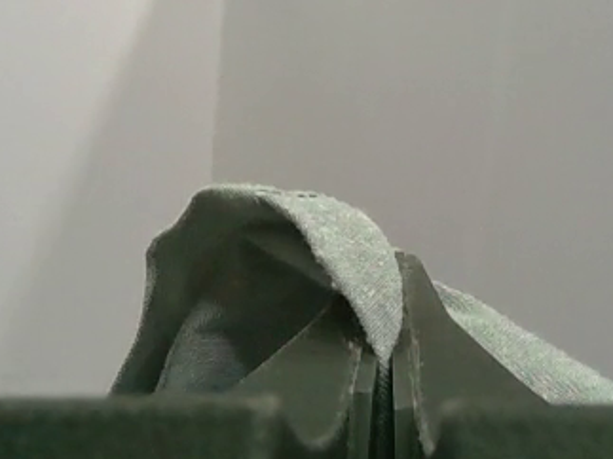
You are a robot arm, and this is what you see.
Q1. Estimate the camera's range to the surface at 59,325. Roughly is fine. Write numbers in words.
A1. eight hundred eighty millimetres

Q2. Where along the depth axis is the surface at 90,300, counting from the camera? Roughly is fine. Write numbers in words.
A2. eight hundred ninety-eight millimetres

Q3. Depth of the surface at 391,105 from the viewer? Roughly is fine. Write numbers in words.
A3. seven hundred sixty-four millimetres

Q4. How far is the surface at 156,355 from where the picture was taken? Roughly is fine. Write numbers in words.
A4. one hundred forty-seven millimetres

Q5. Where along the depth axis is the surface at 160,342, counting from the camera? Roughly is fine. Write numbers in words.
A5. one hundred forty-six millimetres

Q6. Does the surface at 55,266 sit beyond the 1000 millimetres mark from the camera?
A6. no

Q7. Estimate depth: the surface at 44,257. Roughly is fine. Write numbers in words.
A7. eight hundred forty-five millimetres

